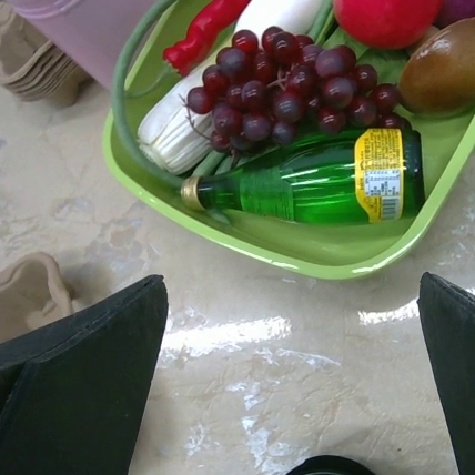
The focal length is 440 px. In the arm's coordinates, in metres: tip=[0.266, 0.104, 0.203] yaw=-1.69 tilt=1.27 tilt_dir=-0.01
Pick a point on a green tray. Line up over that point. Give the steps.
Green tray: at (344, 252)
Where the gripper would land: (380, 347)
Gap right in the picture ≈ -0.021 m
Gap up in the picture ≈ 0.071 m
Picture right, in the arm's axes = (cos(yaw), sin(yaw)) = (cos(-1.69), sin(-1.69)) = (-0.119, -0.993)
Picture up, in the arm's axes = (-sin(yaw), cos(yaw)) = (0.993, -0.119)
Move = gap right * picture right + gap up * picture up = -0.021 * (-0.119, -0.993) + 0.071 * (0.993, -0.119) = (0.073, 0.012) m
Target = tip + move = (0.266, 0.104) + (0.073, 0.012) = (0.339, 0.116) m
Length of the move = sqrt(0.073^2 + 0.012^2) = 0.074 m
Lined up already (within 0.02 m)? 0.074 >= 0.02, so no
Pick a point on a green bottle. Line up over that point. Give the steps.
Green bottle: at (359, 175)
Where the gripper would land: (380, 347)
Gap right in the picture ≈ 0.005 m (as if seen from straight overhead; perspective puts the point's pixel left of the landing spot)
Gap up in the picture ≈ 0.101 m
Picture right, in the arm's axes = (cos(yaw), sin(yaw)) = (cos(-1.69), sin(-1.69)) = (-0.119, -0.993)
Picture up, in the arm's axes = (-sin(yaw), cos(yaw)) = (0.993, -0.119)
Move = gap right * picture right + gap up * picture up = 0.005 * (-0.119, -0.993) + 0.101 * (0.993, -0.119) = (0.100, -0.017) m
Target = tip + move = (0.266, 0.104) + (0.100, -0.017) = (0.366, 0.087) m
Length of the move = sqrt(0.100^2 + (-0.017)^2) = 0.101 m
Lined up already (within 0.02 m)? 0.101 >= 0.02, so no
